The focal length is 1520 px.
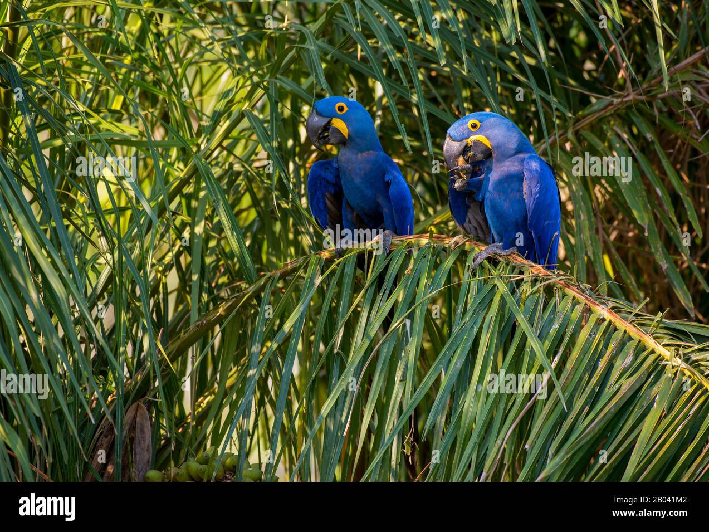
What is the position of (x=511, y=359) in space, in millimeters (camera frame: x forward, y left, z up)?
(3987, -413, -244)

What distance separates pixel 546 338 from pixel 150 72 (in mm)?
3216

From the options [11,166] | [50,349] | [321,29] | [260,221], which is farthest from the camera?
[260,221]

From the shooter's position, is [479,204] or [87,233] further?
[479,204]

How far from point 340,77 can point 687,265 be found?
2.36m

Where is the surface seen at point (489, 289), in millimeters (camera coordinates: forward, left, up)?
(4196, -373, -65)

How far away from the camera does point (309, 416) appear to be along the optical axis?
4332mm

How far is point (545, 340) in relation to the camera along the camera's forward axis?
156 inches

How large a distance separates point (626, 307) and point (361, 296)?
751 millimetres

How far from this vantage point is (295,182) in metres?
7.11

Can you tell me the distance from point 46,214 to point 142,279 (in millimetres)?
444

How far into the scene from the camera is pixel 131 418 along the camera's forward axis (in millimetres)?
5038

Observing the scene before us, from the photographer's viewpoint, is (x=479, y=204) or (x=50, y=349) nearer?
(x=50, y=349)

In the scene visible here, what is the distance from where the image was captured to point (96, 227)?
5.76 m

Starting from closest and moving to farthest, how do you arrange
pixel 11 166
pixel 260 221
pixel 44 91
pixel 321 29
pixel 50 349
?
1. pixel 50 349
2. pixel 44 91
3. pixel 11 166
4. pixel 321 29
5. pixel 260 221

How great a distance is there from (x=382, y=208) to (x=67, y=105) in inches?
58.9

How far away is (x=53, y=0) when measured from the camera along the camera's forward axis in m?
5.48

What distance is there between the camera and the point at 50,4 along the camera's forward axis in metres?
5.24

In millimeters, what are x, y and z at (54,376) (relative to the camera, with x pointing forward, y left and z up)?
(3462, 684, -253)

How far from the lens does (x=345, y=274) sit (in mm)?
4668

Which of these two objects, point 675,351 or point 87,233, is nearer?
point 675,351

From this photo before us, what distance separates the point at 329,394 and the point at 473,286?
52 centimetres

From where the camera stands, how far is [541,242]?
20.8 feet
